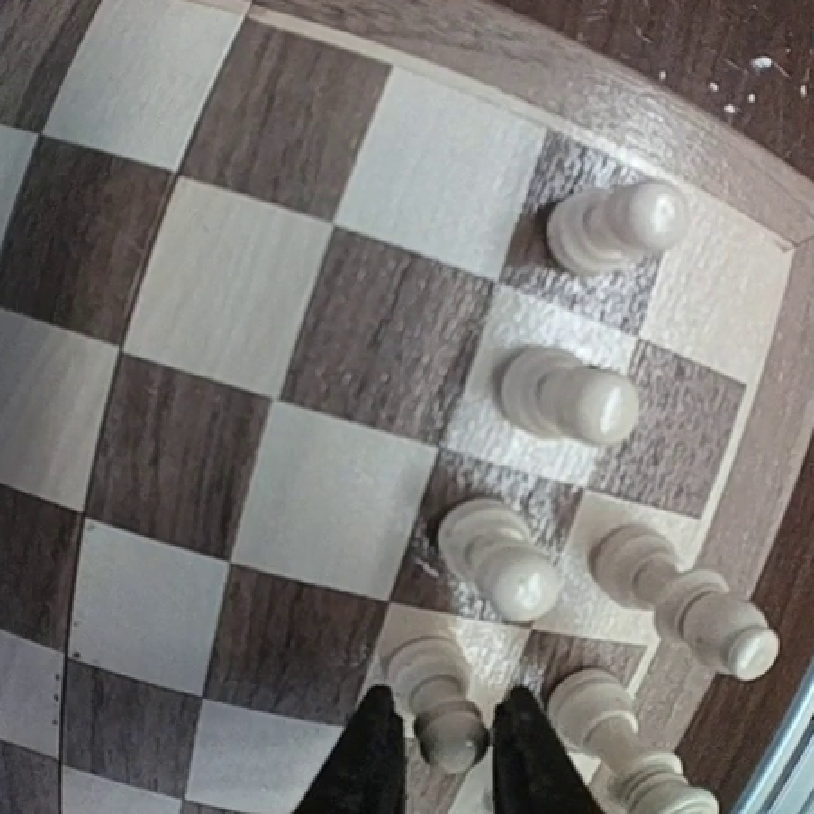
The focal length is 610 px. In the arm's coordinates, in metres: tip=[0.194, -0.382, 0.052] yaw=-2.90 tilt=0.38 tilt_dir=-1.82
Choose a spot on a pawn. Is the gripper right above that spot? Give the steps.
Pawn: at (557, 398)
Spot straight below the gripper: (450, 713)
Error right in the image ~ 0.015 m
Error up in the image ~ 0.053 m
Image right, in the arm's axes = (cos(yaw), sin(yaw)) = (cos(-2.90), sin(-2.90)) = (-0.971, -0.239)
Image up, in the arm's axes = (-sin(yaw), cos(yaw)) = (0.239, -0.971)
Move = error right * image right + error up * image up = 0.015 * (-0.971, -0.239) + 0.053 * (0.239, -0.971) = (-0.002, -0.055) m
New position = tip + move = (0.194, -0.382) + (-0.002, -0.055) = (0.192, -0.437) m
Length of the move = sqrt((-0.002)**2 + (-0.055)**2) = 0.055 m
Lined up (within 0.02 m)? 0.055 >= 0.02, so no
